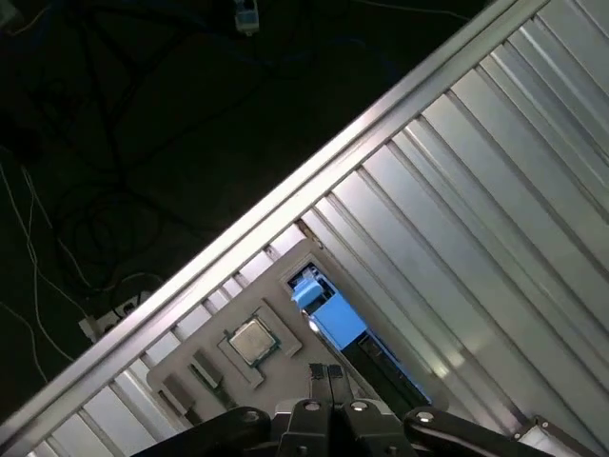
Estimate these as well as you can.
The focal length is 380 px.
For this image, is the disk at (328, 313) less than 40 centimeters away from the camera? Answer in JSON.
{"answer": true}
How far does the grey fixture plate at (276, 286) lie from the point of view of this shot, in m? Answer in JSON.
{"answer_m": 0.359}
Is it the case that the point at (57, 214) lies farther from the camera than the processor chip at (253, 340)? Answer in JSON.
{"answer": true}
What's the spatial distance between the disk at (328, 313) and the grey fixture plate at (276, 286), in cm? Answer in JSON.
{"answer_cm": 15.5}
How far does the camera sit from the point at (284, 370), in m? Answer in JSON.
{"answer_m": 0.357}
